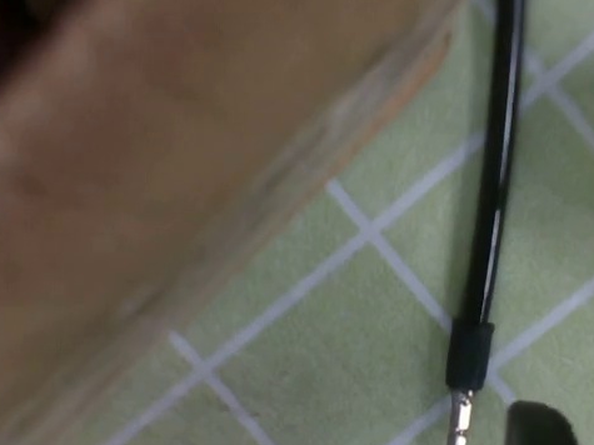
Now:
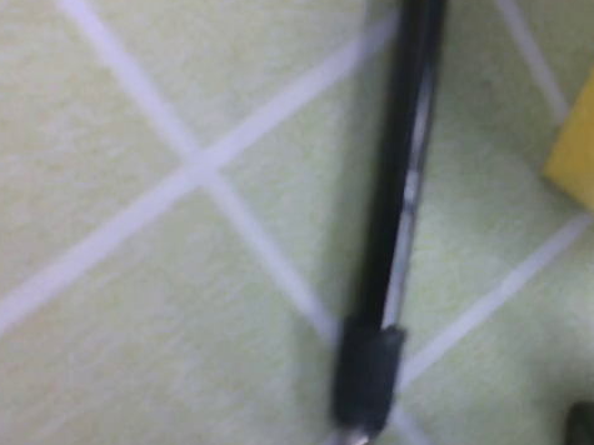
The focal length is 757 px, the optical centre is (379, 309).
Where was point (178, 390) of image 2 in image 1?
[360, 360]
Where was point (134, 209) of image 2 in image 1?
[334, 257]
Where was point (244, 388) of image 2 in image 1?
[399, 360]
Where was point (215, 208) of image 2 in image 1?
[379, 254]
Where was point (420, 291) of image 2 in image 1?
[513, 302]
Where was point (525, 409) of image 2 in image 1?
out of view
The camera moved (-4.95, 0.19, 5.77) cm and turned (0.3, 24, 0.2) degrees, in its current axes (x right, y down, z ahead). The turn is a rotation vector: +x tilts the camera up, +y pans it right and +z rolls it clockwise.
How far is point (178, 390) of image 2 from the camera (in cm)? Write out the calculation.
Match in image 1: (360, 360)
Lens distortion: small
Corrected for the turn = (360, 360) rotated by (-0.3, -24, -0.2) degrees = (19, 370)
Parallax in x = 19 - 178 = -159 px
Pixels from centre = 19 - 379 = -360 px
Depth = (focal length · move right - pixels from centre · move ahead) / parallax = (757 · (-4.95) - (-360) · 5.77) / (-159) = (-3747.15 - (-2077.2)) / (-159) = -1669.95 / (-159) = 10.5 cm
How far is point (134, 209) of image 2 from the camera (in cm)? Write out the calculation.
Match in image 1: (334, 257)
Lens distortion: small
Corrected for the turn = (334, 257) rotated by (-0.3, -24, -0.2) degrees = (-14, 256)
Parallax in x = -14 - 134 = -148 px
Pixels from centre = -14 - 379 = -393 px
Depth = (focal length · move right - pixels from centre · move ahead) / parallax = (757 · (-4.95) - (-393) · 5.77) / (-148) = (-3747.15 - (-2267.61)) / (-148) = -1479.54 / (-148) = 10.0 cm
